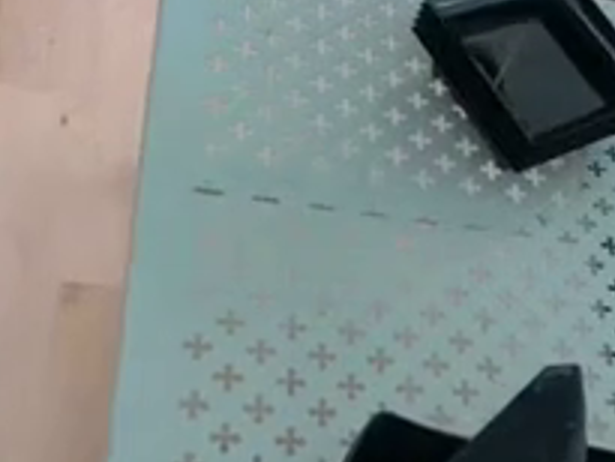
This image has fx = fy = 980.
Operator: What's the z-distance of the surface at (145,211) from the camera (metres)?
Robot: 0.280 metres.
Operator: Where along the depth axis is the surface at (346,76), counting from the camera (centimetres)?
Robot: 32.4 centimetres.
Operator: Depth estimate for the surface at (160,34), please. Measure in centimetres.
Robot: 31.5 centimetres.
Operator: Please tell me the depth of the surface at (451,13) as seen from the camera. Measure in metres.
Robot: 0.319 metres.
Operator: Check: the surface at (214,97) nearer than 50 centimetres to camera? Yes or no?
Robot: Yes.
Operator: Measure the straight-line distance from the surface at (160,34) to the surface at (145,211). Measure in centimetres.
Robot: 6.5 centimetres.
